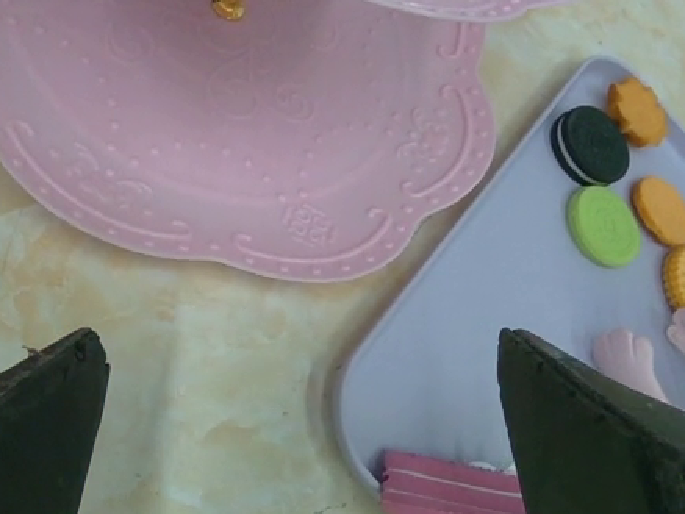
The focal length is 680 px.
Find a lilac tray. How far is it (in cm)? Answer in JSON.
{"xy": [507, 275], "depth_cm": 31.3}
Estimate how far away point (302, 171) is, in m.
0.280
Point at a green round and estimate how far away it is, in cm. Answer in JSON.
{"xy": [599, 219], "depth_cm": 34.6}
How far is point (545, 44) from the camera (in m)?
0.393
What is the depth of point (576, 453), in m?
0.107
